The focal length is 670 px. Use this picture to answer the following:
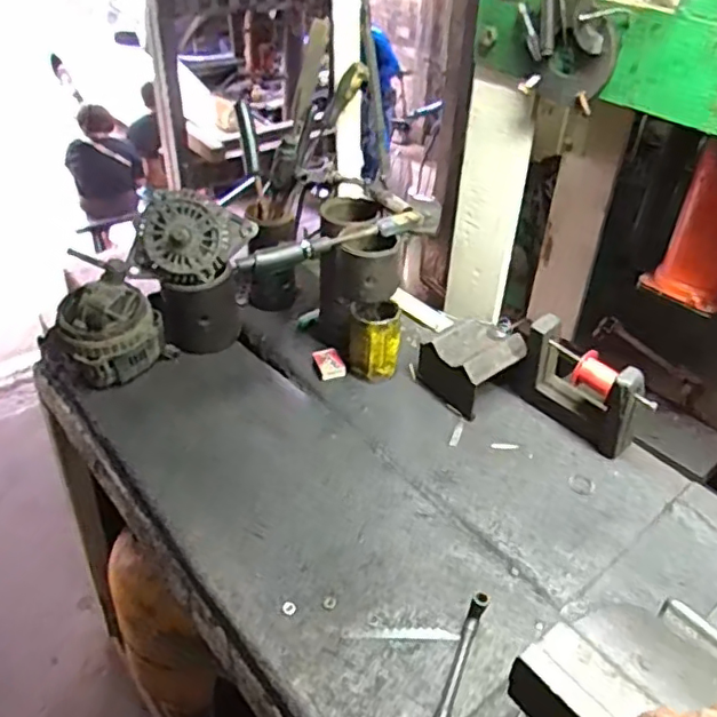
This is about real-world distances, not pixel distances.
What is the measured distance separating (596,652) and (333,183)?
2.753 ft

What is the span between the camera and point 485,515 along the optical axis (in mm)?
847

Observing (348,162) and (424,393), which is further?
(348,162)

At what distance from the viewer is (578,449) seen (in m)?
0.934

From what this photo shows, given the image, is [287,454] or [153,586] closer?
[287,454]

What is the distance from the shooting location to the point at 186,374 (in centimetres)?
105.7

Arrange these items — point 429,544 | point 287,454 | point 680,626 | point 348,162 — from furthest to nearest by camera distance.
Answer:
point 348,162, point 287,454, point 429,544, point 680,626

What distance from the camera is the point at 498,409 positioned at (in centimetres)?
98.4

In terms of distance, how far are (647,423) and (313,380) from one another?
597mm

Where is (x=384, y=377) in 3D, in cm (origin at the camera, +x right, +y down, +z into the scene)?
(4.1, 3.0, 104.6)

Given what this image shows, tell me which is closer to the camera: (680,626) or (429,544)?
(680,626)

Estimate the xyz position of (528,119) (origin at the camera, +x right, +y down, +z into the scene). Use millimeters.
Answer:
(267, -375, 1031)

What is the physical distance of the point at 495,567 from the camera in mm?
791

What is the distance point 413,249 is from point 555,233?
1.297 m

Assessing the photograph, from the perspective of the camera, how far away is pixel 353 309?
101.4cm

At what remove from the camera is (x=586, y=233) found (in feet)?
4.533

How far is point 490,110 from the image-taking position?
1.072m

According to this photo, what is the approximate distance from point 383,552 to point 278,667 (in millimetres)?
178

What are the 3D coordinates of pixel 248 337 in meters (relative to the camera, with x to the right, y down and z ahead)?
(-0.186, -0.035, 1.139)

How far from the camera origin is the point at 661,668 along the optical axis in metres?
0.423

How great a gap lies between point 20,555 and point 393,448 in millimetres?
1389

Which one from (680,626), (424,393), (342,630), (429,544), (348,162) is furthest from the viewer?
(348,162)

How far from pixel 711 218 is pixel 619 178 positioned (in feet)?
1.098
